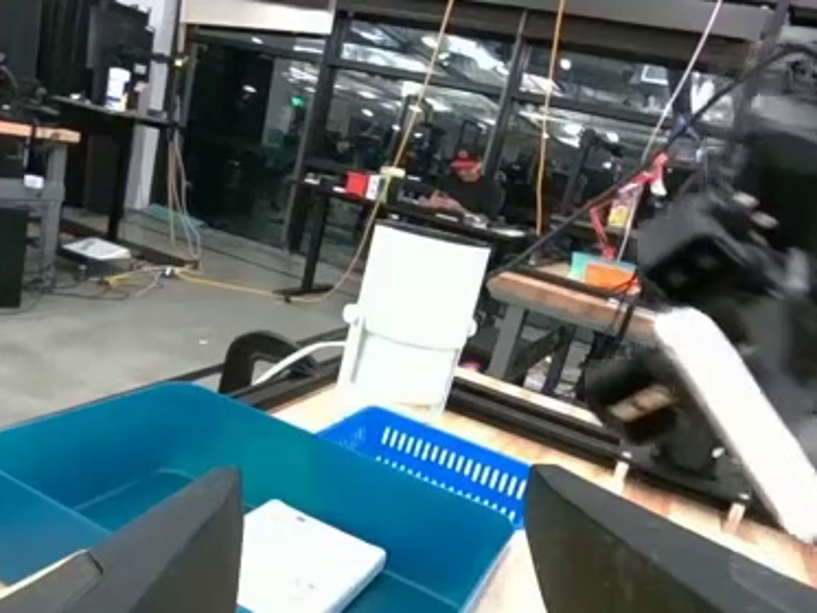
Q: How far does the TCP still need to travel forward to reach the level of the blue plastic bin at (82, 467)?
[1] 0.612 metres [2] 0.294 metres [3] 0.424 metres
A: 2
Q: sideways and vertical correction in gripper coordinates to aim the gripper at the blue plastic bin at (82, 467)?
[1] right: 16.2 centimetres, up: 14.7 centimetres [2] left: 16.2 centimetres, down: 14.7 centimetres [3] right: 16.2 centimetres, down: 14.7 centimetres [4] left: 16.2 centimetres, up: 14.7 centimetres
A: 2
